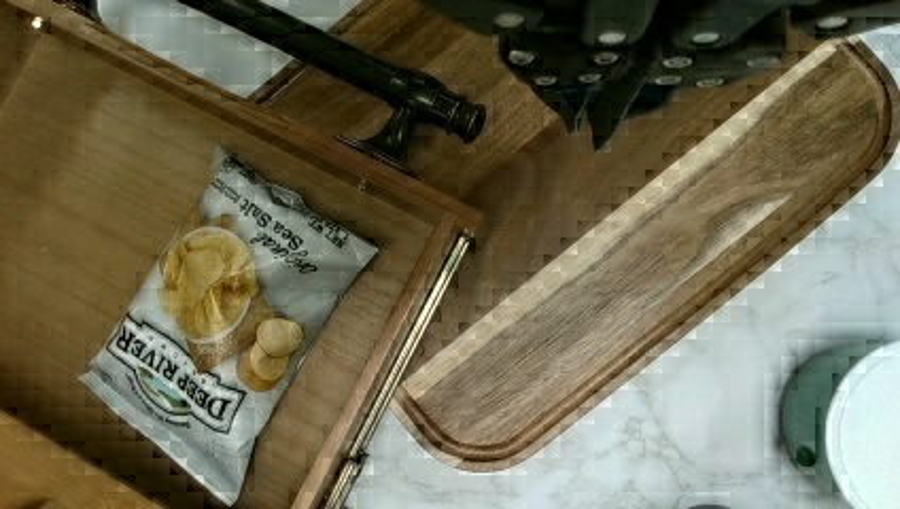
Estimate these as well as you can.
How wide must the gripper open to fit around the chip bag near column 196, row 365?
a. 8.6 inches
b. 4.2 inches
b
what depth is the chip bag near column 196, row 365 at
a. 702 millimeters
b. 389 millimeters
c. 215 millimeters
b
